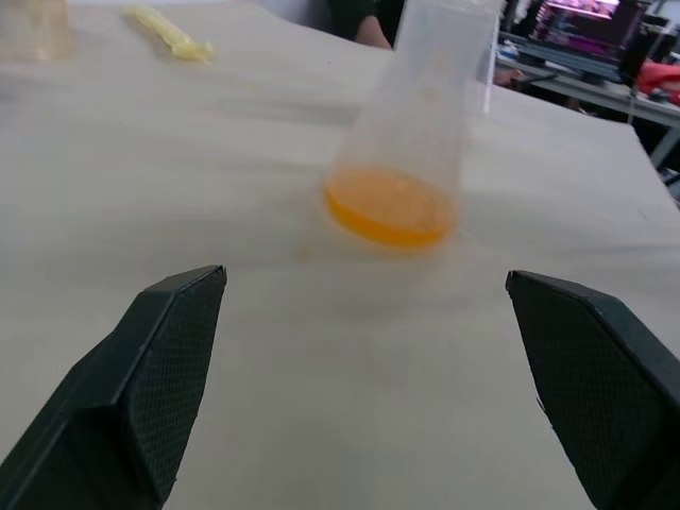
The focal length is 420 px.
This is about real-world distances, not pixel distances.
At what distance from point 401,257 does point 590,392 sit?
0.169 m

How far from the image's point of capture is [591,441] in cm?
6.9

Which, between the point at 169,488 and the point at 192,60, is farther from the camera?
the point at 192,60

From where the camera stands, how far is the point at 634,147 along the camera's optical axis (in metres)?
0.584

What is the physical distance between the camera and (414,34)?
20.1cm

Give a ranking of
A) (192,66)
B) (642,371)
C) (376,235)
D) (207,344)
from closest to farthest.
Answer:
(642,371) < (207,344) < (376,235) < (192,66)

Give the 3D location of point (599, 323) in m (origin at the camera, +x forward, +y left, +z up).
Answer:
(0.069, -0.044, -0.011)

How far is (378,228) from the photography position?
9.64 inches

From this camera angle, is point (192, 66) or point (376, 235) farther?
point (192, 66)

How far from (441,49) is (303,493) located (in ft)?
0.642

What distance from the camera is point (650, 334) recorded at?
0.216 ft

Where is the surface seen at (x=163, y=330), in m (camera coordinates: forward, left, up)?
(0.067, 0.028, -0.012)

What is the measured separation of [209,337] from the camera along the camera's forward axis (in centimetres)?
9.1

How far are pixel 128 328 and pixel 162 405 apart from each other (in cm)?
1.3

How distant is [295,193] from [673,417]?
0.779 feet

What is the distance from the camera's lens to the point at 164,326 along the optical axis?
6.8cm

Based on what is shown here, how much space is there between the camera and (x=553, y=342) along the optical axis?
8.1 centimetres

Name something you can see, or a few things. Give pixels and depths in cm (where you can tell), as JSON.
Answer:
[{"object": "clear tape roll", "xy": [34, 26]}, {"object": "pale yellow wrapped stick", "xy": [171, 35], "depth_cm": 49.8}, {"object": "pale table", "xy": [214, 213]}]
